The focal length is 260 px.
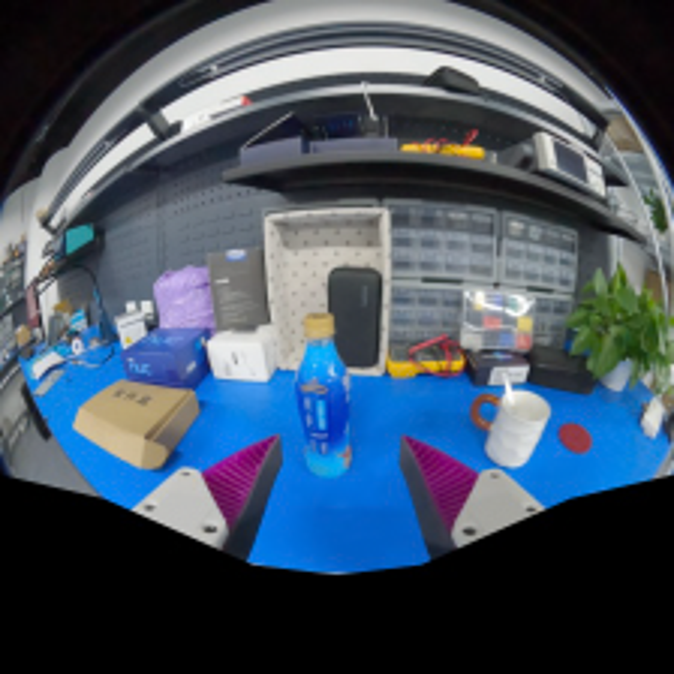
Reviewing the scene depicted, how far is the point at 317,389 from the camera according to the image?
0.261 meters

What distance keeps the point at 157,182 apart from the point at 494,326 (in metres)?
1.225

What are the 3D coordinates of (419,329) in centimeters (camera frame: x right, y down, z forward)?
(19.4, -1.5, 61.2)

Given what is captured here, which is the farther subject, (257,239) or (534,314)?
(257,239)

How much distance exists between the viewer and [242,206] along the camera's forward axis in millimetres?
709

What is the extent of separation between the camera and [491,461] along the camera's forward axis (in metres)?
0.312

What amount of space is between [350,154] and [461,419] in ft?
1.647

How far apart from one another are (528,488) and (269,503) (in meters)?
0.357

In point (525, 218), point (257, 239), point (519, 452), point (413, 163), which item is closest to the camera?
point (519, 452)

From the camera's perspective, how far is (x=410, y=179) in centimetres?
53.8

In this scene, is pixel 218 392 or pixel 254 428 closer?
pixel 254 428

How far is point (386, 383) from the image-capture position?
53.7 cm

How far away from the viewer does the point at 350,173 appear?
501mm

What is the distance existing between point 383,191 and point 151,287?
3.126 feet

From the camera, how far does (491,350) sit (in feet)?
1.749

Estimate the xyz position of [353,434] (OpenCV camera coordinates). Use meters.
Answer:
(0.024, 0.160, 0.404)

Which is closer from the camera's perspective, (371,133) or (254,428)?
(254,428)

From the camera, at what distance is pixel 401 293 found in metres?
0.588

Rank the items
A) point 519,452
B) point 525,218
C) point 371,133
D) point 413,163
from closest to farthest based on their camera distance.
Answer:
1. point 519,452
2. point 413,163
3. point 525,218
4. point 371,133

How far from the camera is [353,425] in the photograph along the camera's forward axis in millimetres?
427

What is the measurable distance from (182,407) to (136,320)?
60.8 cm

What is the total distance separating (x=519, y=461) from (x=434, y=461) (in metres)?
0.289

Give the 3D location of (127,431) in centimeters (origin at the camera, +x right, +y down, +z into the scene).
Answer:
(-31.3, 14.3, 27.1)
